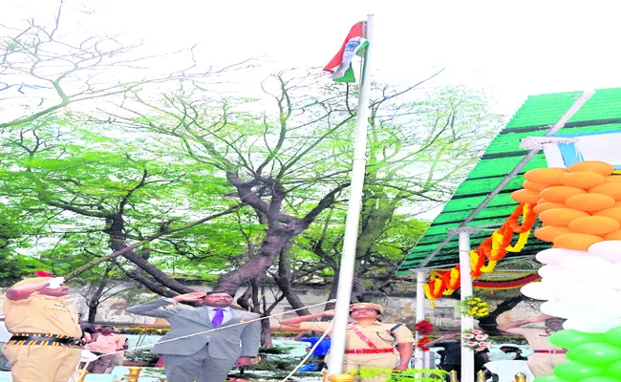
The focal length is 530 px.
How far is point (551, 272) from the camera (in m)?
2.39
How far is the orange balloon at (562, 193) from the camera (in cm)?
251.8
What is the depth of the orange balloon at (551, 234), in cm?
243.8
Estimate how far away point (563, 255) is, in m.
2.37
